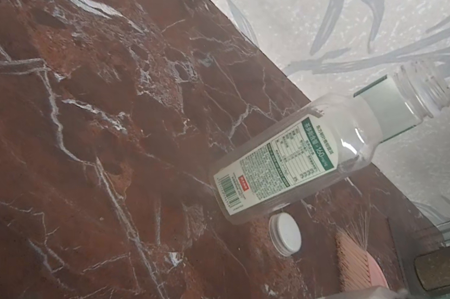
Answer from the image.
The estimated length of the bottle at (323, 143) is 197 millimetres.
The white cap at (284, 229) and the small brush differ in depth, and the closer of them is the white cap.
The camera is separated from the bottle at (323, 143) by 274 millimetres.
